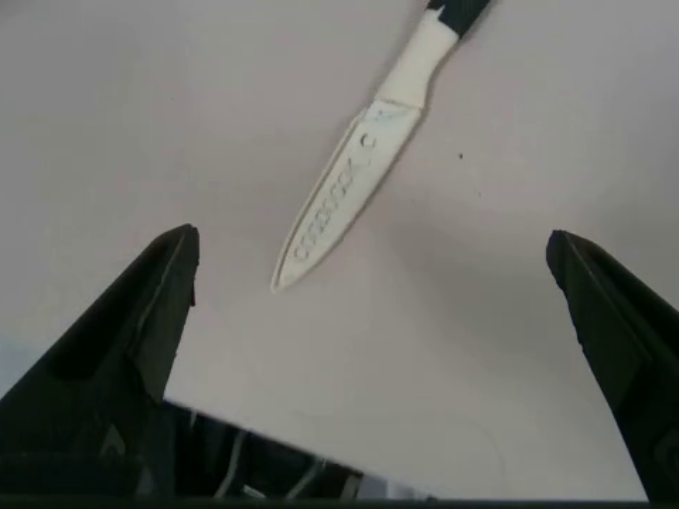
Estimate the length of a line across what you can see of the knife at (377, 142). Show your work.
Physical size ≈ 3.1 cm
Edge pixels: (349, 124), (398, 155)
Size in pixels = sqrt((398 - 349)^2 + (155 - 124)^2) = 58 px
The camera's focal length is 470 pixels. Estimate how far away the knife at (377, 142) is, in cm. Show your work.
Distance from the camera = focal length * physical size / size in pixels = 470 * 3.1 / 58 = 25.1 cm
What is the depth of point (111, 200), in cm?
27.6
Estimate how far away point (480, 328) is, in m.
0.238
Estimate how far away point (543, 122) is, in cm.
23.4
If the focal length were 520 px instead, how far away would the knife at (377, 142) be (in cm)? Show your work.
Distance from the camera = focal length * physical size / size in pixels = 520 * 3.1 / 58 = 27.8 cm
